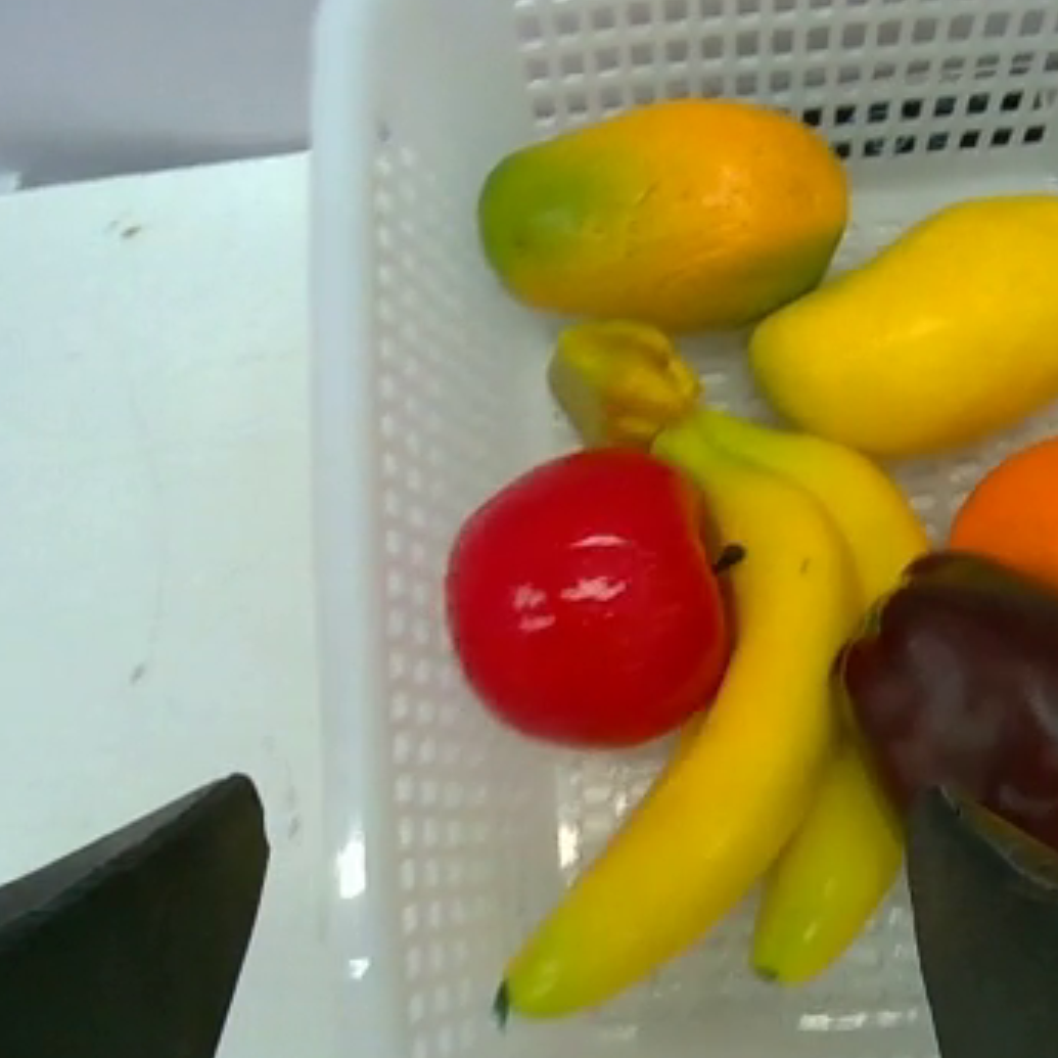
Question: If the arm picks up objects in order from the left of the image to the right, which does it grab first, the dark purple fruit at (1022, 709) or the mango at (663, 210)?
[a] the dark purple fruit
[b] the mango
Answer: b

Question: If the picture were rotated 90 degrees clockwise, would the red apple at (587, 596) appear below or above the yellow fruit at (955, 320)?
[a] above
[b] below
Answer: a

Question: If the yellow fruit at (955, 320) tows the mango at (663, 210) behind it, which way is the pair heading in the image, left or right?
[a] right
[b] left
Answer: a

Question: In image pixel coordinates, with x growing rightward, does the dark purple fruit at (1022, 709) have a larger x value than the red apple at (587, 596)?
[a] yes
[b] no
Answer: a

